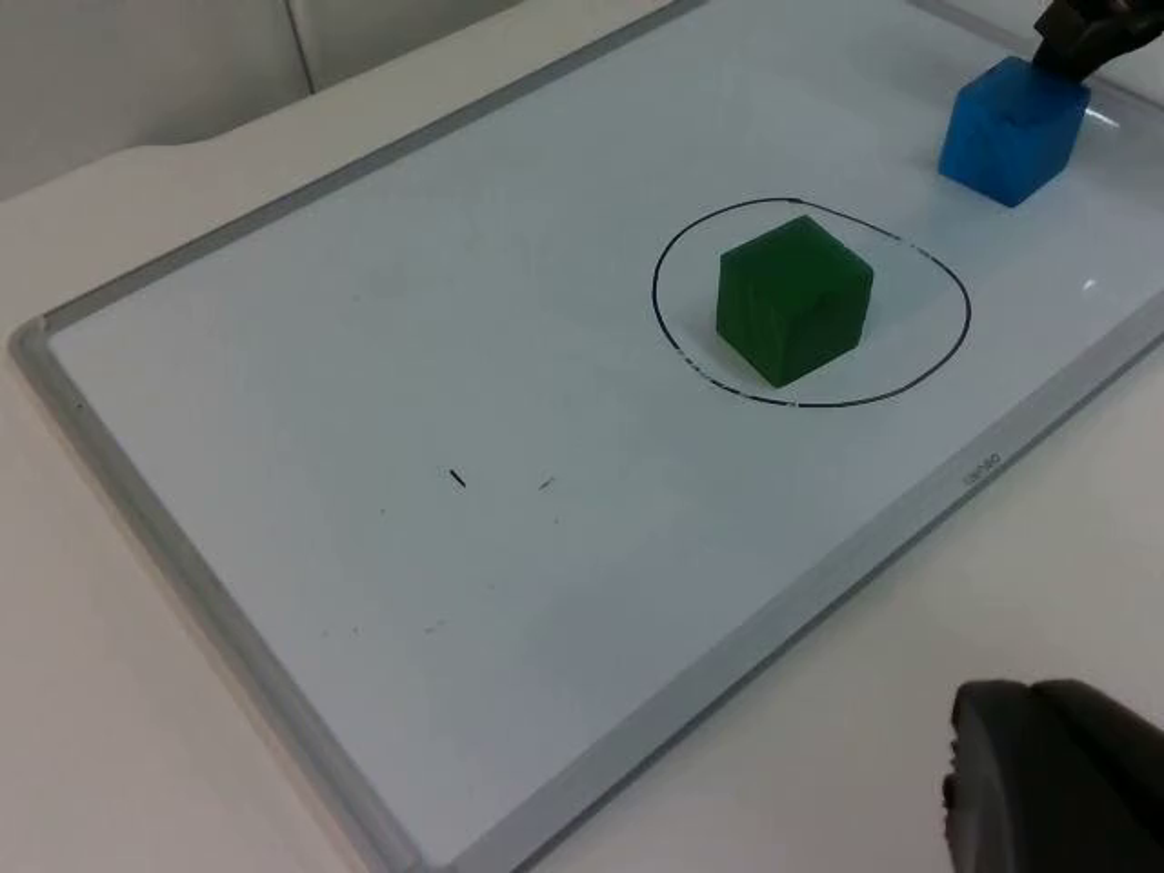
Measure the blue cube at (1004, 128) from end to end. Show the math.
Actual size: about 6.9 cm
Edge pixels: (955, 107), (1069, 156)
Apparent size = sqrt((1069 - 955)^2 + (156 - 107)^2) = 124 px
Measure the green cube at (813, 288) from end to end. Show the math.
Actual size: about 7.3 cm
Edge pixels: (723, 337), (862, 262)
Apparent size = sqrt((862 - 723)^2 + (337 - 262)^2) = 158 px
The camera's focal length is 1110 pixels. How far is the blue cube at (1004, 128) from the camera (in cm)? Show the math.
Distance = focal length * actual size / apparent size = 1110 * 6.9 / 124 = 61.8 cm
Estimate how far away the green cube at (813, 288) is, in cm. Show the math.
Distance = focal length * actual size / apparent size = 1110 * 7.3 / 158 = 51.3 cm
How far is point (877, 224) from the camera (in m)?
0.599
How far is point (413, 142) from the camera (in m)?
0.677
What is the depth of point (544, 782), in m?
0.406
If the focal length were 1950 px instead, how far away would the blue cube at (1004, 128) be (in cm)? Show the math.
Distance = focal length * actual size / apparent size = 1950 * 6.9 / 124 = 108.5 cm
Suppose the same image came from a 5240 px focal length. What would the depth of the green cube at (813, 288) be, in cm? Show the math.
Distance = focal length * actual size / apparent size = 5240 * 7.3 / 158 = 242.1 cm
